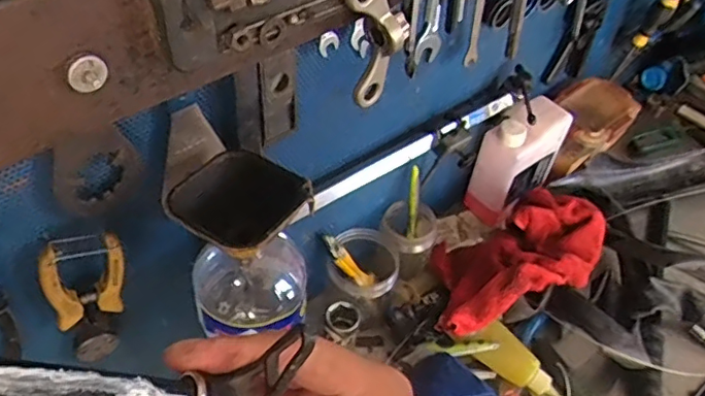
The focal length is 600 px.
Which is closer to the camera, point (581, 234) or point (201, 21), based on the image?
point (201, 21)

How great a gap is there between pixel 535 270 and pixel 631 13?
545 millimetres

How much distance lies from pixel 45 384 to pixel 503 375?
0.667m

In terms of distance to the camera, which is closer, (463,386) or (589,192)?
(463,386)

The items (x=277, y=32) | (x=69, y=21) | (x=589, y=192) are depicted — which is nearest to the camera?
(x=69, y=21)

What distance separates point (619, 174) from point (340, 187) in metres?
0.578

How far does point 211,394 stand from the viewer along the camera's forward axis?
0.723ft

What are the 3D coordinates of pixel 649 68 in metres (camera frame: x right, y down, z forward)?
(0.587, -0.255, 1.190)

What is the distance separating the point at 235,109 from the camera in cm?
51.5

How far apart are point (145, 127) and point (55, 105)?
0.299m

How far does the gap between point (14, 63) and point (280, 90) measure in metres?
0.370

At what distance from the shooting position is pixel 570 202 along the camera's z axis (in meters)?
0.846

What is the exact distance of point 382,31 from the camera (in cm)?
23.7

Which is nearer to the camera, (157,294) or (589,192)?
(157,294)

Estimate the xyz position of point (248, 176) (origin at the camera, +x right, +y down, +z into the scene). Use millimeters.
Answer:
(-89, -18, 515)

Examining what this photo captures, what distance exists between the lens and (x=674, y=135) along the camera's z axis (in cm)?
111.2

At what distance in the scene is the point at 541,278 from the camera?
30.42 inches

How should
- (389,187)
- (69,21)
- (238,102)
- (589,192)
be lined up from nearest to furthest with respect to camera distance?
(69,21) < (238,102) < (389,187) < (589,192)

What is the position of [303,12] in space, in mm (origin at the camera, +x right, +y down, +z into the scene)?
(-17, -64, 210)

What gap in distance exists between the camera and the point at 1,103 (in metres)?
0.171

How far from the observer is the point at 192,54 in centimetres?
19.0

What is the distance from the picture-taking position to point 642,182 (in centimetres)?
105.3

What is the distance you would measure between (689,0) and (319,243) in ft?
2.449
